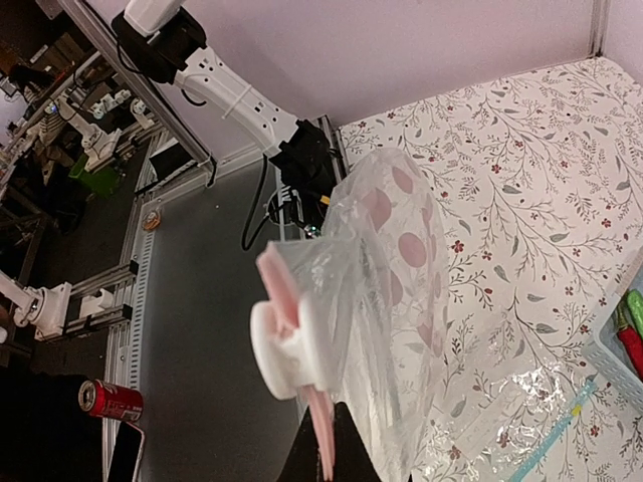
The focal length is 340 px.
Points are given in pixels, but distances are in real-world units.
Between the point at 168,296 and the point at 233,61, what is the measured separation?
0.485 m

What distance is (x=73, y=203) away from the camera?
9.076 feet

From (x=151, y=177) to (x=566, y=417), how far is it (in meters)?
1.064

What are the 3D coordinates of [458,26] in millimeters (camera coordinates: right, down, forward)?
(277, -433, 569)

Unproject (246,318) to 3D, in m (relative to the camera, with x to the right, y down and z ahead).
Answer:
(-0.125, 0.132, 0.546)

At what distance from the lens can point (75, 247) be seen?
244.0 centimetres

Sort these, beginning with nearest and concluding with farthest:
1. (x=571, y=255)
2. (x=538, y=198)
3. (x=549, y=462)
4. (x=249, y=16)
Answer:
(x=549, y=462), (x=571, y=255), (x=538, y=198), (x=249, y=16)

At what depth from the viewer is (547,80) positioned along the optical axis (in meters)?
0.570

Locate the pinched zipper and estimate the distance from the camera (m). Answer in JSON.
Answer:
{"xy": [324, 437], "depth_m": 0.073}

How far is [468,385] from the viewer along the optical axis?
0.378 m

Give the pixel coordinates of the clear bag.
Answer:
(397,301)

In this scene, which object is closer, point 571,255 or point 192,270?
point 571,255

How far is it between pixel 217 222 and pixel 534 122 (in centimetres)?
66.1

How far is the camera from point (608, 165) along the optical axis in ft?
1.431

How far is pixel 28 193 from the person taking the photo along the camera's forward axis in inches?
97.78

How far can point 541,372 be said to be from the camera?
1.145ft

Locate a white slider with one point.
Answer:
(286, 346)

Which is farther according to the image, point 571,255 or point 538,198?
point 538,198

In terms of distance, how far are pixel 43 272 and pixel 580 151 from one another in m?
3.767

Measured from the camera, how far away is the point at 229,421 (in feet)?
1.514
